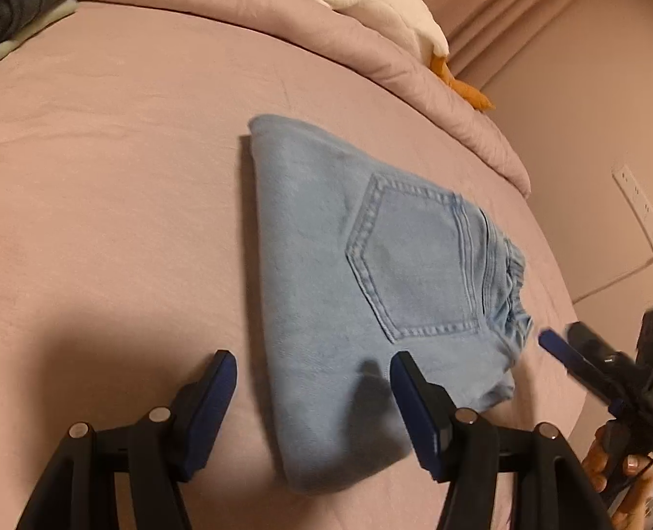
Estimate depth: the spot at pixel <195, 400>. (in centimetres) Leave out the unit. Answer: 7.6
What's the distance to the spot at pixel <230, 317> from the camera position (centimetres)? Leave out the unit. Answer: 13.1
What's the range from the camera to the spot at pixel <236, 272> (centimetres)? Leave out the unit. Answer: 14.5
